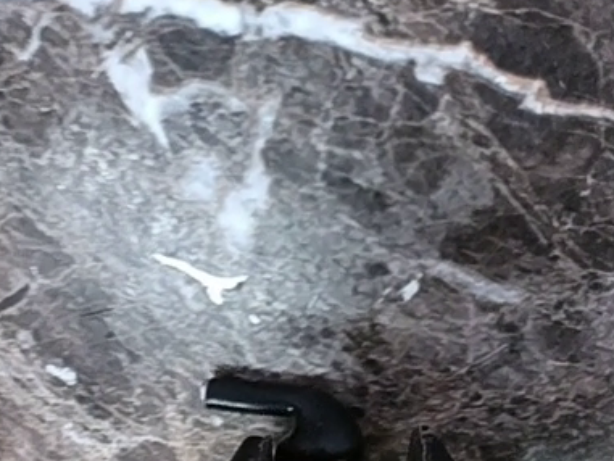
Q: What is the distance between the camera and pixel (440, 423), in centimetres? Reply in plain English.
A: Around 9.7 cm.
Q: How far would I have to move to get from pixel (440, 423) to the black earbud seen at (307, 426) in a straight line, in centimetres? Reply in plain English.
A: Estimated: 2.5 cm.
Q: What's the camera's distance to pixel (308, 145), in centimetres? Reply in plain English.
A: Looks like 8.9 cm.
